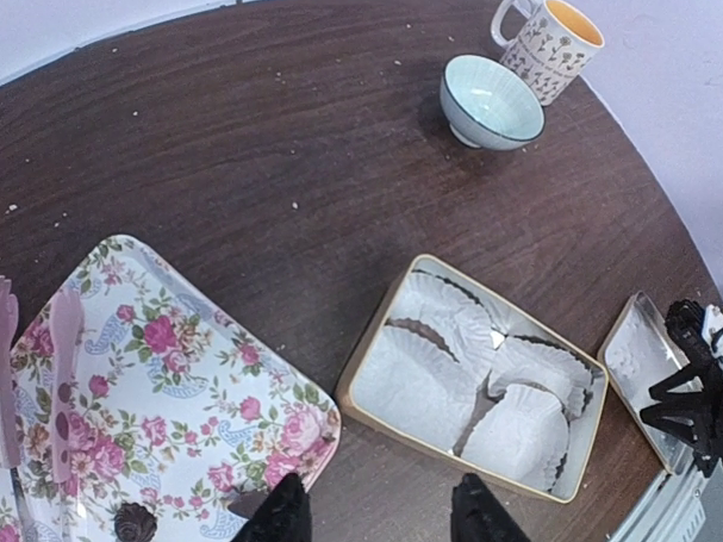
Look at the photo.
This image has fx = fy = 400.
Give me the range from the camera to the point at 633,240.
413 millimetres
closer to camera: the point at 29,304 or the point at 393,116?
The point at 29,304
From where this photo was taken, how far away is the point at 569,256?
372 millimetres
